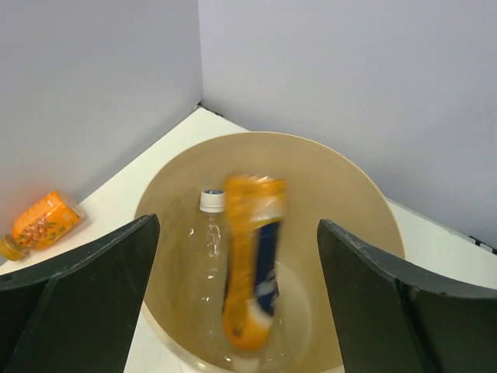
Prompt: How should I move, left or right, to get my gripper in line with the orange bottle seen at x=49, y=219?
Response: Left.

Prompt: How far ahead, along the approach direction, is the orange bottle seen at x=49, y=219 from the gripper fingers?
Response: About 0.166 m.

